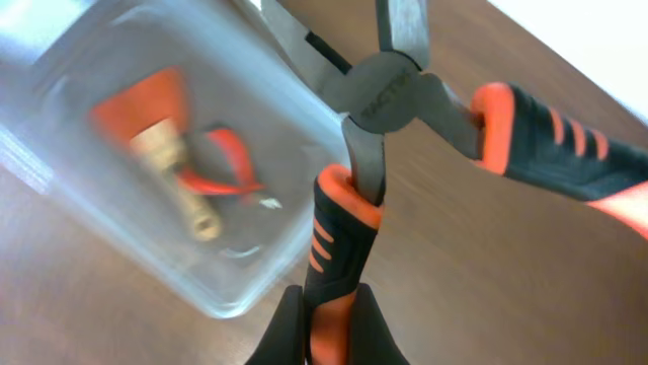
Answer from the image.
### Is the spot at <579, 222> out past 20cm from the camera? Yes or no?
yes

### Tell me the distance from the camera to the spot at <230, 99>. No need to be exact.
around 36cm

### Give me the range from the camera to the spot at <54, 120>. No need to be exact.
around 34cm

